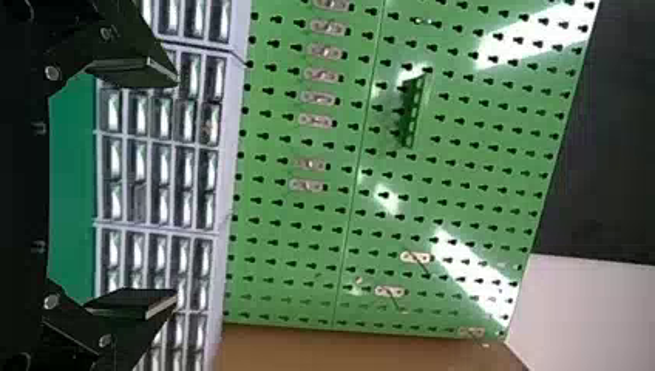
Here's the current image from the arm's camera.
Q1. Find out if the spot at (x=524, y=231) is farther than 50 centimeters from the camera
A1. Yep

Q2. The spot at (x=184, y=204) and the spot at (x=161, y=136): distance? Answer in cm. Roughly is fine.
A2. 13 centimeters

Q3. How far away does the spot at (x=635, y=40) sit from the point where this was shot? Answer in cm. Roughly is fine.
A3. 85 centimeters

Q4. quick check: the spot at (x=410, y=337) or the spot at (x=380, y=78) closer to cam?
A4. The spot at (x=380, y=78)

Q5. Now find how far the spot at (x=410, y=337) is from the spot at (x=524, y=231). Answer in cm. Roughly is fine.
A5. 41 centimeters

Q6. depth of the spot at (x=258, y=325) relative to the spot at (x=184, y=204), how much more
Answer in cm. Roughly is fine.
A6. 26 centimeters

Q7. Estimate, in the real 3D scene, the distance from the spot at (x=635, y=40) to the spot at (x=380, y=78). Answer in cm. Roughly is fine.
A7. 69 centimeters

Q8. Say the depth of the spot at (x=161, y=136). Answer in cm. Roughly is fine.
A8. 58 centimeters

